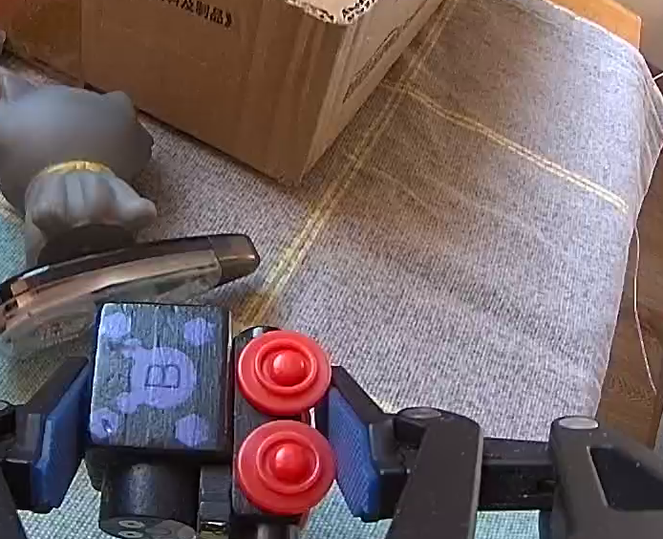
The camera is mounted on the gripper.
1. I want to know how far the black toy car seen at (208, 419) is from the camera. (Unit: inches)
4.9 inches
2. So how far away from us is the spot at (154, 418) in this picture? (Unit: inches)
4.8 inches
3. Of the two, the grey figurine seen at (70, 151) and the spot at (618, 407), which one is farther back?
the spot at (618, 407)
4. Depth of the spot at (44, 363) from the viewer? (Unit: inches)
7.9 inches
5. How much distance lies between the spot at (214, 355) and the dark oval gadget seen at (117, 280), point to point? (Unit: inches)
2.6 inches
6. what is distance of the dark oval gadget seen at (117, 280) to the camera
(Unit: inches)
7.3 inches
